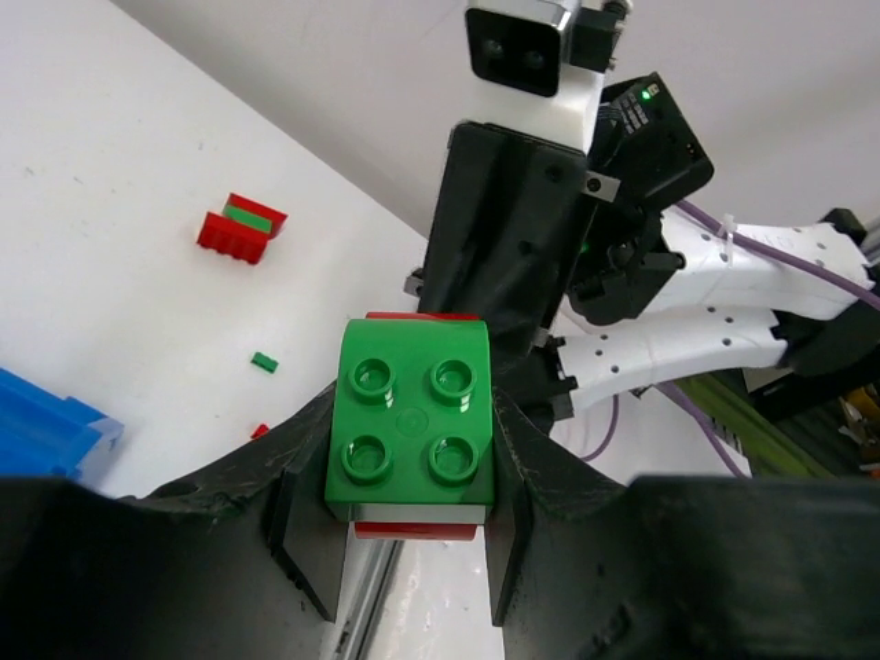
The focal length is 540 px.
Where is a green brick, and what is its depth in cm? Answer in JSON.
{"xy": [245, 219], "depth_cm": 56.2}
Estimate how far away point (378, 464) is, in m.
0.105
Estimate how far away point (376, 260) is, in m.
0.691
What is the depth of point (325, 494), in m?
0.107
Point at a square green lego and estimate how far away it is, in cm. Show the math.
Pixel: (410, 439)
Edges: (408, 522), (411, 321)
Span in the image = √((411 - 408)² + (522 - 321)²) = 201 px
Actual span ≈ 4.2 cm
Distance = focal length · actual span / span in the image = 540 · 4.2 / 201 = 11.3 cm
